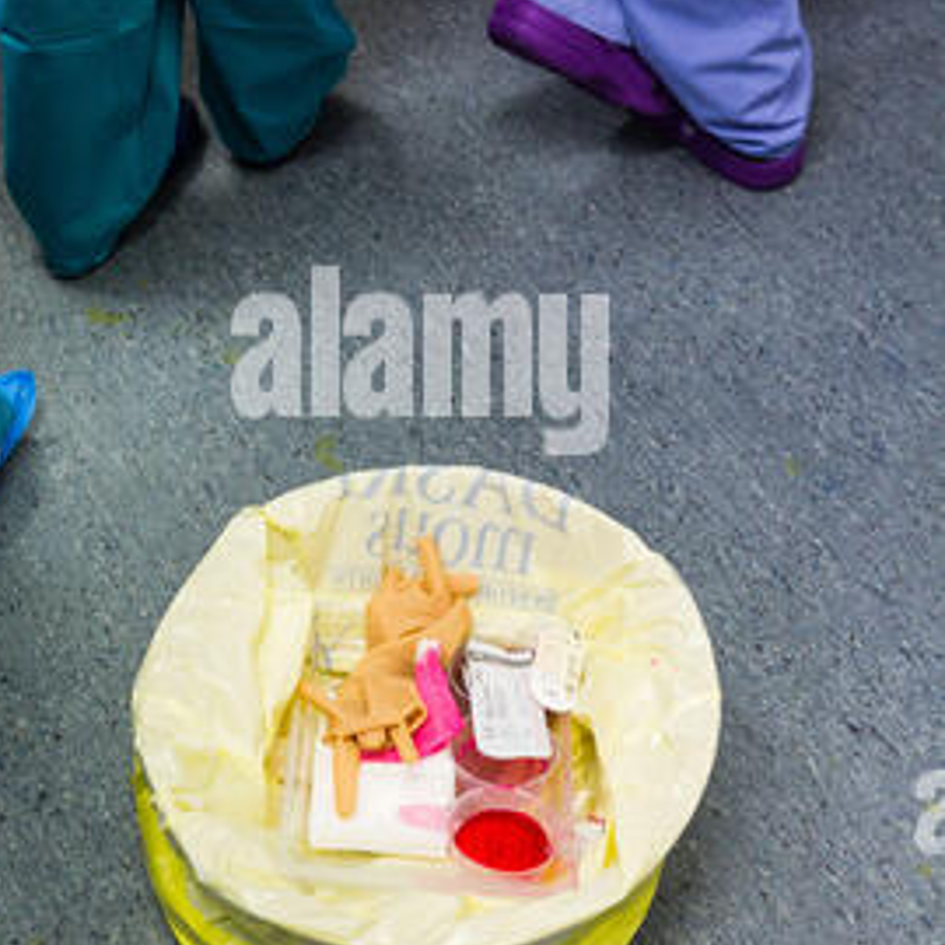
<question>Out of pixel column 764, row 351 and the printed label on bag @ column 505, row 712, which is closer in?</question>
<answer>The printed label on bag @ column 505, row 712.</answer>
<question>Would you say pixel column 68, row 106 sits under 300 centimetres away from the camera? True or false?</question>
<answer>True.</answer>
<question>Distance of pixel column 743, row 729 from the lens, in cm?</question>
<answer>187.8 centimetres.</answer>
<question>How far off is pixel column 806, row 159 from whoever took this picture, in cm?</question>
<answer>232.0 centimetres.</answer>
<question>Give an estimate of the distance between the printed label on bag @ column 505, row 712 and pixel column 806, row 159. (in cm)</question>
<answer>80.2 centimetres.</answer>
